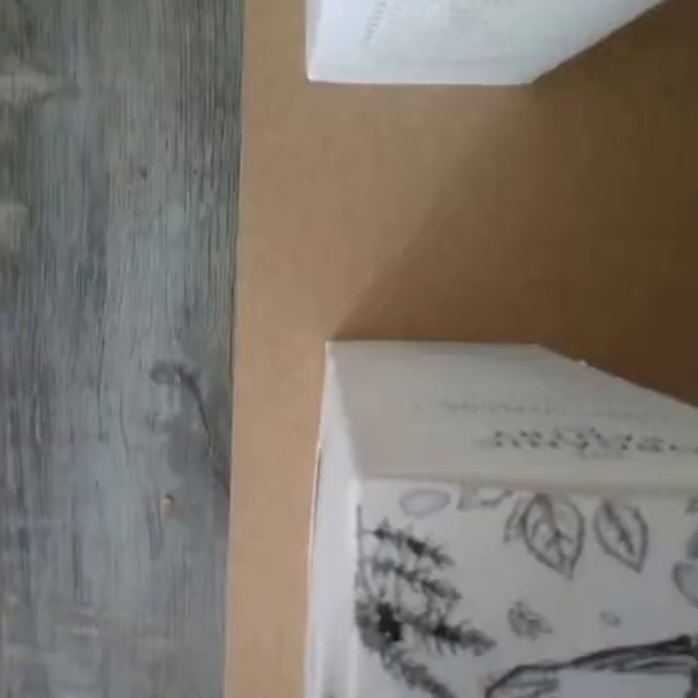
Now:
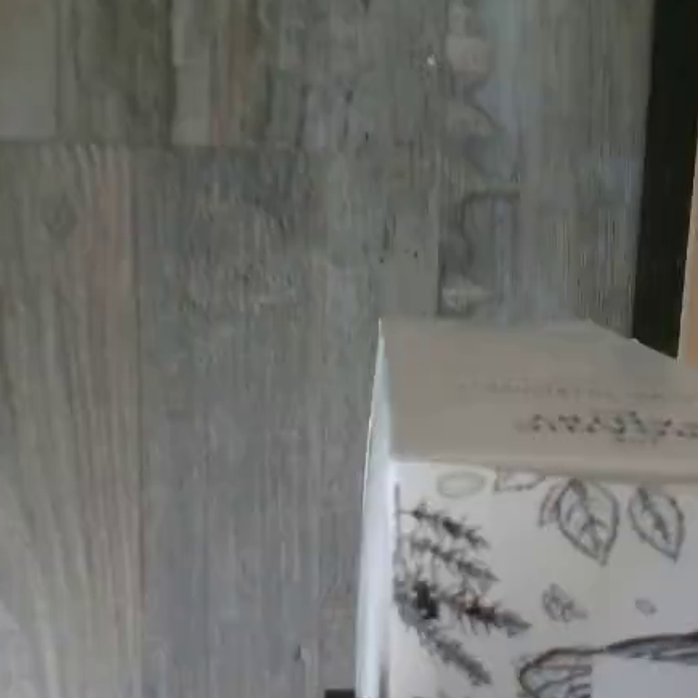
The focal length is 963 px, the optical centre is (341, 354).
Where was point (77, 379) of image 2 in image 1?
out of view
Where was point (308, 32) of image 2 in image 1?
out of view
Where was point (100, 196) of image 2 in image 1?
out of view
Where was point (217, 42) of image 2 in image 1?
out of view
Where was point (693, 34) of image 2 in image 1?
out of view
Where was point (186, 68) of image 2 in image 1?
out of view
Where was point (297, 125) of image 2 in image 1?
out of view
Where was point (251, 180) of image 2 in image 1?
out of view
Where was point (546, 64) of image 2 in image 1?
out of view
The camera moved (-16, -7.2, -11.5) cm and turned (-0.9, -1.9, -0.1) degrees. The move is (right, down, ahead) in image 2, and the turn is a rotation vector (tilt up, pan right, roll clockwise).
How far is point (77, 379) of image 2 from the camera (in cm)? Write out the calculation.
Match in image 1: out of view, so can't triangulate
Depth: about 45.9 cm
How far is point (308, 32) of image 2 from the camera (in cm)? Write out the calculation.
Match in image 1: out of view, so can't triangulate
Depth: about 43.9 cm
